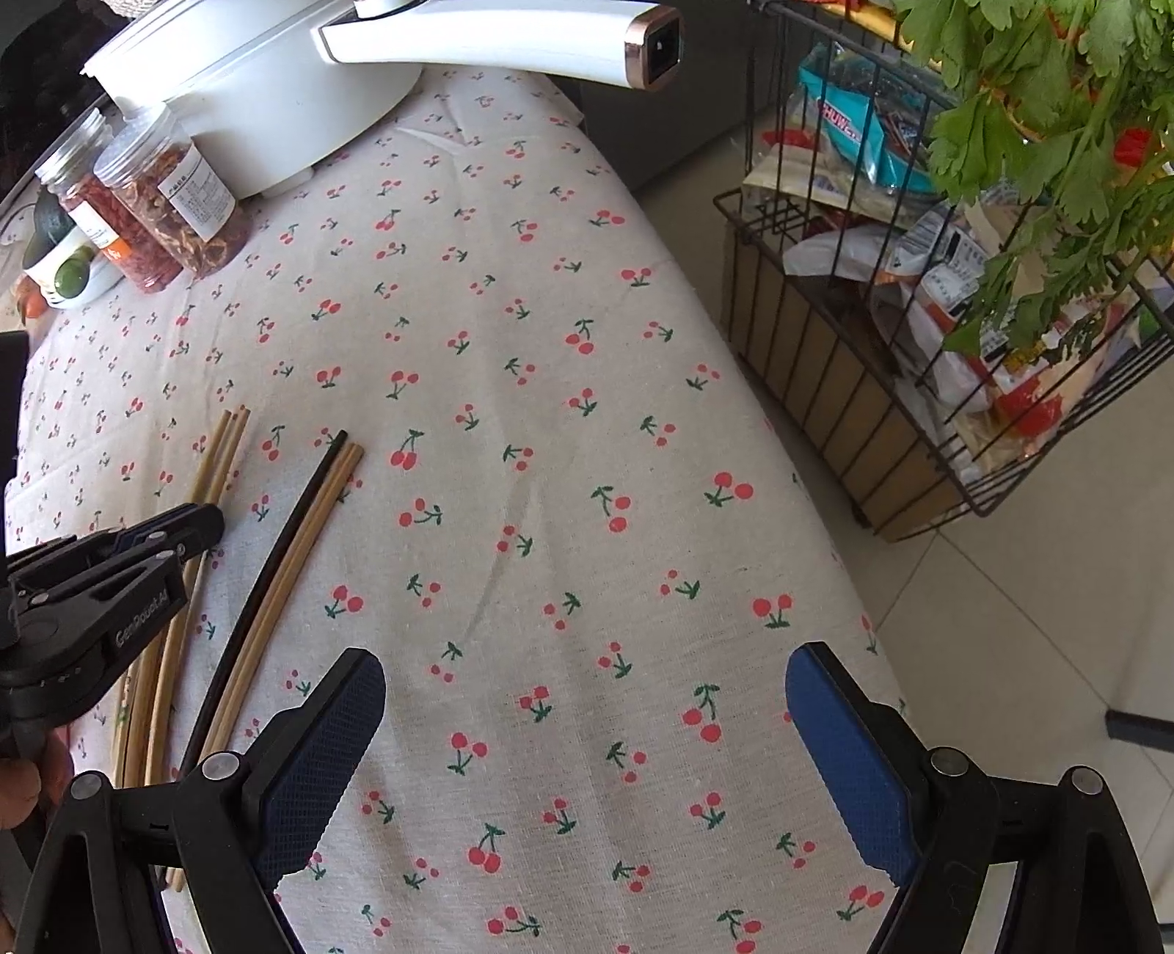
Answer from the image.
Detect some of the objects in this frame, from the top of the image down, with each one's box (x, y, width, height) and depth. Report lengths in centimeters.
black wire basket: [714, 0, 460, 540], 30.5 cm
blue plastic food package: [798, 45, 142, 149], 19.6 cm
cardboard box: [719, 223, 244, 318], 37.7 cm
black chopstick: [180, 430, 168, 348], 18.3 cm

